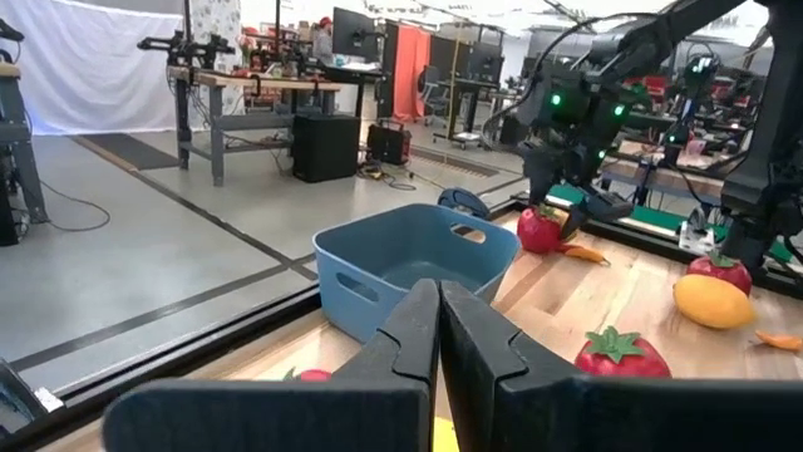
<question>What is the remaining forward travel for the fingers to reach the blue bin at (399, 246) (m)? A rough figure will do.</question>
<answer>0.36 m</answer>
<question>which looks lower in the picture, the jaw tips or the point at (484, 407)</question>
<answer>the point at (484, 407)</answer>
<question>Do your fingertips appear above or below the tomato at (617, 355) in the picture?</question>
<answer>above</answer>
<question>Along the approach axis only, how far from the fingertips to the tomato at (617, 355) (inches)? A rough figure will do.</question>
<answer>6 in</answer>
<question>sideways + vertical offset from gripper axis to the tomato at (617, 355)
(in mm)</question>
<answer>147 mm right, then 134 mm down</answer>
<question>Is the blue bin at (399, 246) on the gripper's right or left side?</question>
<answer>left</answer>
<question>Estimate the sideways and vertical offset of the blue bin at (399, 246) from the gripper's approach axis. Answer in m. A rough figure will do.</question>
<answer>0.02 m left, then 0.13 m down</answer>
